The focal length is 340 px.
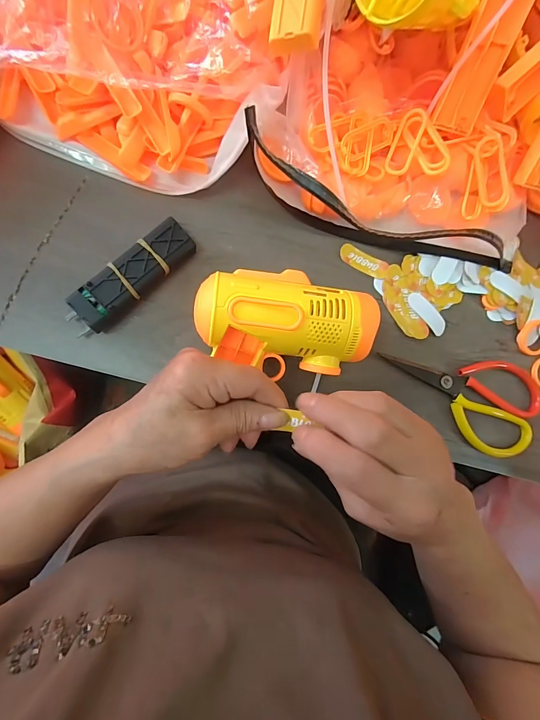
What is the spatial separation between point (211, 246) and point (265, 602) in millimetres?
273

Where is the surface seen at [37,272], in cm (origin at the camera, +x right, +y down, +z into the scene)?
(-19.3, -7.1, 27.4)

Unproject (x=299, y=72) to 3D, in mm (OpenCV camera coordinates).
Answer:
(23, -231, 289)

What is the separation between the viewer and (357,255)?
12.93 inches

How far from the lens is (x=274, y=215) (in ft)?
1.02

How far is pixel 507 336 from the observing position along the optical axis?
35.1cm

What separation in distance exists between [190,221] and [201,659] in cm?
30.6

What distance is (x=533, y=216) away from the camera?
14.18 inches

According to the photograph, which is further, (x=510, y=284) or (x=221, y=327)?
(x=510, y=284)

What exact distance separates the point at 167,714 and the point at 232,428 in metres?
0.13

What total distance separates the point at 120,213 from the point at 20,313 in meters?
0.12

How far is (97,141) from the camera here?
281 millimetres

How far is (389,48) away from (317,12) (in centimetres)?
8.8

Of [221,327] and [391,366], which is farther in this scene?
[391,366]

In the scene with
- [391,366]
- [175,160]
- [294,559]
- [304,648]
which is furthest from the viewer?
[391,366]

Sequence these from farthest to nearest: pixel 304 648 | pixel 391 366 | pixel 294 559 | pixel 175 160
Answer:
pixel 391 366
pixel 175 160
pixel 294 559
pixel 304 648

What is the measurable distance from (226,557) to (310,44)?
0.35m

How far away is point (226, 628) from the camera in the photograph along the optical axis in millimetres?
170

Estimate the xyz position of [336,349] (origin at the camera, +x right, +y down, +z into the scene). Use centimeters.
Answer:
(5.2, -0.7, 26.8)

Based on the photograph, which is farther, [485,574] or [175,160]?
[175,160]

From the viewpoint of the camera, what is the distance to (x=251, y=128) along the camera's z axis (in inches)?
10.12

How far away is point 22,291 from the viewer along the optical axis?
27.0cm

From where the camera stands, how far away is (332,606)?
0.19 meters
